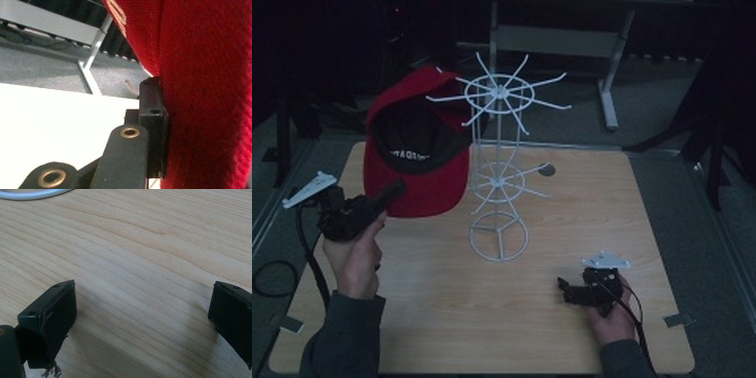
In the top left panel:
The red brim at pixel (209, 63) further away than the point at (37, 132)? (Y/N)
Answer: N
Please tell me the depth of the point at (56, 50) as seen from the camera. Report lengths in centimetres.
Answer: It's about 195.2 centimetres away.
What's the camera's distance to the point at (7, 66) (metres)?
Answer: I'd say 1.473 metres.
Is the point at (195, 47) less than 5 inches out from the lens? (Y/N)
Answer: Y
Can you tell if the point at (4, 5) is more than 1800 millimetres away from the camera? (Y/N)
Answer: N
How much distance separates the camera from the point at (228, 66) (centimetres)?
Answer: It's roughly 5.5 centimetres from the lens.
